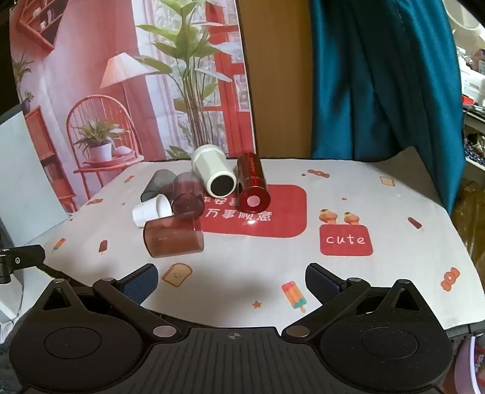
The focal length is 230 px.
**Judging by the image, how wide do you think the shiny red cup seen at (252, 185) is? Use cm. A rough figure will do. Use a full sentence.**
The shiny red cup seen at (252, 185) has a width of 5 centimetres.

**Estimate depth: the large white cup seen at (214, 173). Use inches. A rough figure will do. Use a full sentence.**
The depth of the large white cup seen at (214, 173) is 18 inches.

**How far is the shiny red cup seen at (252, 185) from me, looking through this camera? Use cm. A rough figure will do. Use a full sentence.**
From the lens, the shiny red cup seen at (252, 185) is about 42 centimetres away.

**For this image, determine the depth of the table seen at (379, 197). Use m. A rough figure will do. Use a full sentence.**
The estimated depth of the table seen at (379, 197) from the camera is 0.42 metres.

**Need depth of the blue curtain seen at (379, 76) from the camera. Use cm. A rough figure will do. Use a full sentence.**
The distance between the lens and the blue curtain seen at (379, 76) is 35 centimetres.

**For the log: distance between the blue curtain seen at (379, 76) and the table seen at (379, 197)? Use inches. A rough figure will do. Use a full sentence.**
Between the blue curtain seen at (379, 76) and the table seen at (379, 197), the distance is 11 inches.

